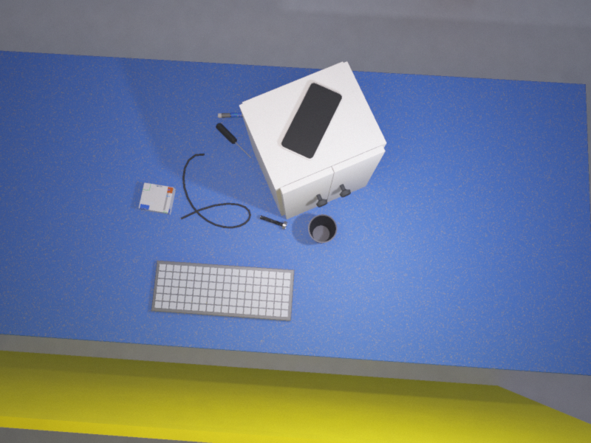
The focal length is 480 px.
The box seen at (156, 198) sits 1.3 m from the camera.
The screwdriver seen at (229, 136) sits 1.3 m from the camera.
The picture puts the cup seen at (322, 228) at a depth of 1.3 m.
